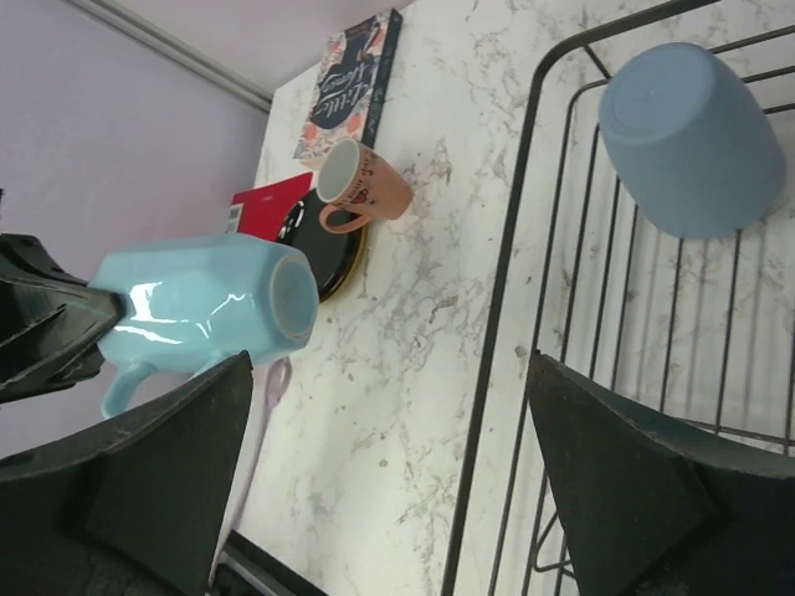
Turn the photo upside down with a half-turn. Is the blue mug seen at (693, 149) then to the right or left of the salmon-handled cup? left
If someone pokes the right side of the blue mug from the camera's perspective, does it slide farther or closer with respect to the salmon-handled cup? closer
Suppose two grippers wait at opposite side edges of the image. Which one, left or right, has the longer reach to the dish rack seen at (691, 338)? left
